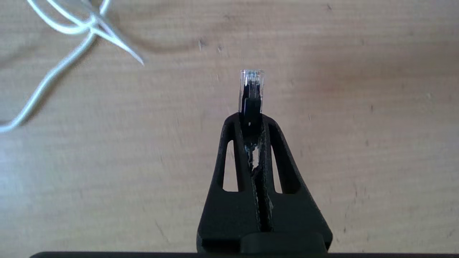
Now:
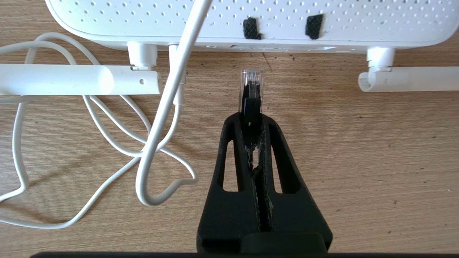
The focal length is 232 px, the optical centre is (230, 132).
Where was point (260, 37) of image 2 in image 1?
out of view
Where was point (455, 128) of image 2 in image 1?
[442, 24]
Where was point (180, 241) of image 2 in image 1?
[148, 149]
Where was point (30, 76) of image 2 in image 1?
out of view
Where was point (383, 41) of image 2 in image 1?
out of view
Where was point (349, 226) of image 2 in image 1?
[330, 135]
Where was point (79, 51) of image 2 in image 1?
out of view
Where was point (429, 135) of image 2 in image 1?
[413, 32]
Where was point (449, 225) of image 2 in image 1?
[437, 137]
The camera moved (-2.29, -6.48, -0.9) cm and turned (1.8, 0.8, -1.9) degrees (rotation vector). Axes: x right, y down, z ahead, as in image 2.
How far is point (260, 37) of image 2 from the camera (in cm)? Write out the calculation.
Match in image 1: out of view, so can't triangulate
Depth ≈ 11.1 cm
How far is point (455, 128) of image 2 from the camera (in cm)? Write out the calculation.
Match in image 1: (442, 24)
Lens distortion: too large to triangulate
Depth ≈ 17.9 cm
